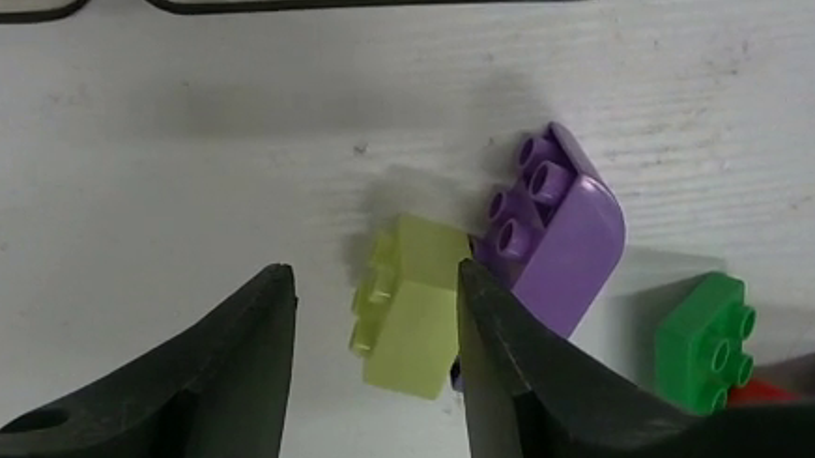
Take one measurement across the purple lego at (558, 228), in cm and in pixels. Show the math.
Real size: about 3.3 cm
Edges: (500, 191), (614, 265)
Size in the image = sqrt((614 - 500)^2 + (265 - 191)^2) = 136 px
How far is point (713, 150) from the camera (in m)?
0.189
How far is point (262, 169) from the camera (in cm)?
18.7
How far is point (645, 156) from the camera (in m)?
0.189
